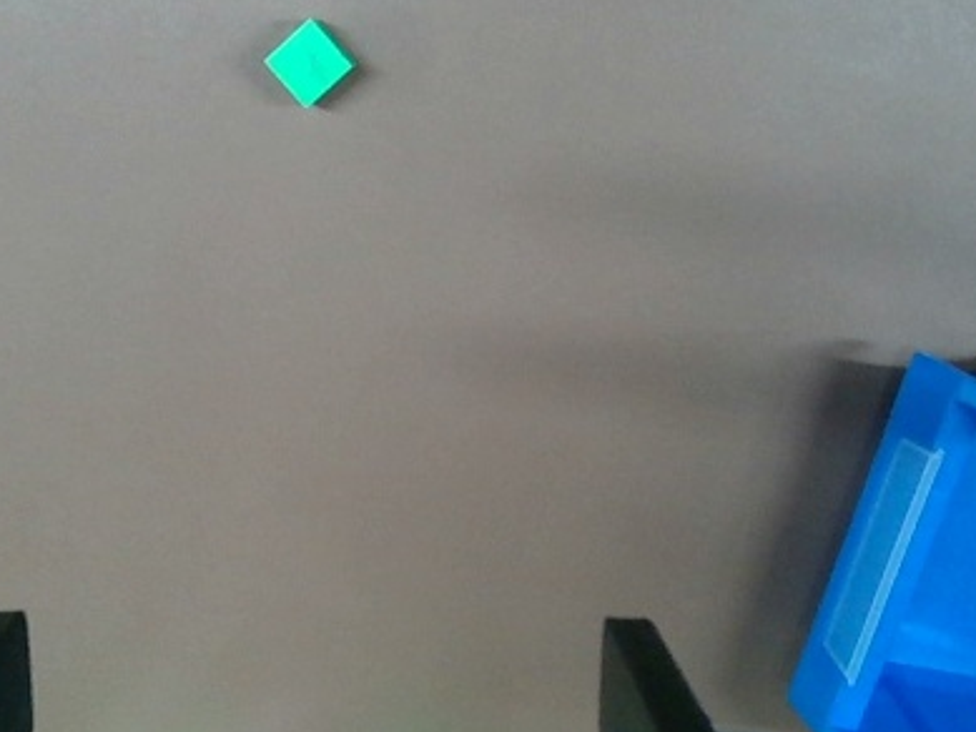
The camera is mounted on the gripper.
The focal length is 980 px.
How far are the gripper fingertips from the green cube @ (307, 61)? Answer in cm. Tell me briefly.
The fingertips are 41.3 cm from the green cube @ (307, 61).
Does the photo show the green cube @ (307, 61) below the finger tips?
No.
